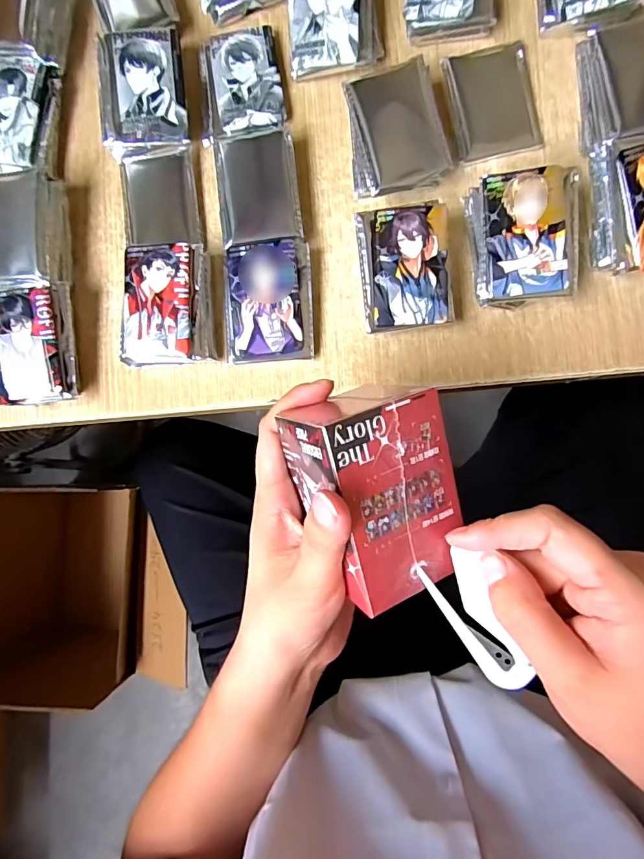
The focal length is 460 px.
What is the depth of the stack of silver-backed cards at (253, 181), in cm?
36.4
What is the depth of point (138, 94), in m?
0.358
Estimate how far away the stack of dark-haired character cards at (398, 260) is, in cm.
34.7
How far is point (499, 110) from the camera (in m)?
0.358
